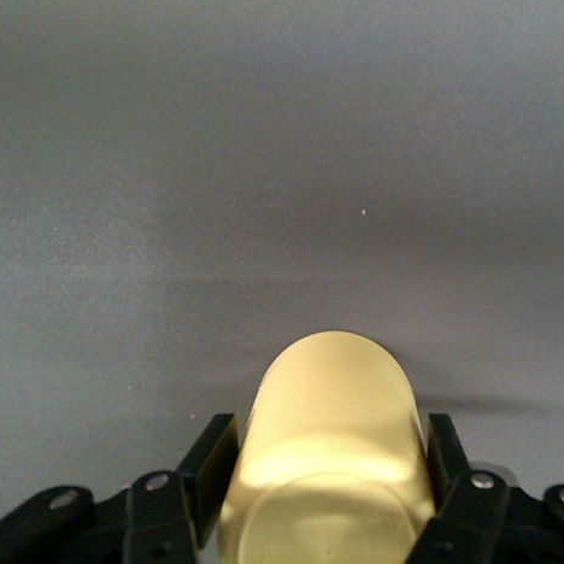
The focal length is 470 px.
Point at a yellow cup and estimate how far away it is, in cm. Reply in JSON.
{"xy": [329, 488], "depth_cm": 11.3}
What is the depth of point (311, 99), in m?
0.192
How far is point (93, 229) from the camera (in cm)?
19.1
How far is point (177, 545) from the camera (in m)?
0.085
